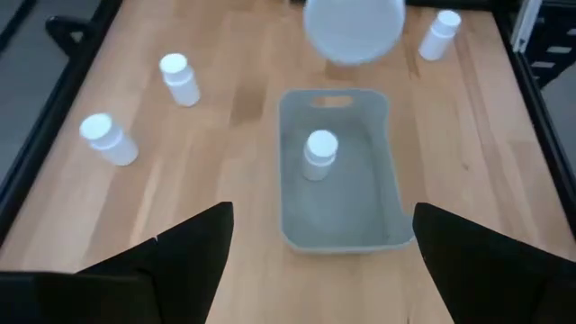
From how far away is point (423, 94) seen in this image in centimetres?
47.5

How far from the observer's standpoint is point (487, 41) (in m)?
0.537

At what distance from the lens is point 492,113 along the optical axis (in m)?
0.464

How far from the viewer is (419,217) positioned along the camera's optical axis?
0.099 m

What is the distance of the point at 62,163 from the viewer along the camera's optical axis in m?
0.396

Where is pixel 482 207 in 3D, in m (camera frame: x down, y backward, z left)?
(0.058, -0.393, -0.262)

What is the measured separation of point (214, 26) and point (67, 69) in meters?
0.248

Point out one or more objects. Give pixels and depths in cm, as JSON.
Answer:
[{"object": "held bottle", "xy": [354, 26], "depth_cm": 12.6}]

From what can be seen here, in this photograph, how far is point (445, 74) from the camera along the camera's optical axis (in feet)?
1.633

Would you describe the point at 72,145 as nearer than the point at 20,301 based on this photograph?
No

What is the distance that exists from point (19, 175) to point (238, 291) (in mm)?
319

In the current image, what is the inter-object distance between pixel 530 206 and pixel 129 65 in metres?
0.645

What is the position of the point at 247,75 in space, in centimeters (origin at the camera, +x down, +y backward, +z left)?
(-14.8, -48.0, 7.1)

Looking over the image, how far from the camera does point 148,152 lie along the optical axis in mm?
410

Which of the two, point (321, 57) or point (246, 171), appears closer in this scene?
point (246, 171)

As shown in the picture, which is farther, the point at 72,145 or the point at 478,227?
the point at 72,145

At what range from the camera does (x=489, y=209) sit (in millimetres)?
393

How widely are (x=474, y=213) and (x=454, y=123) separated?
0.145 m
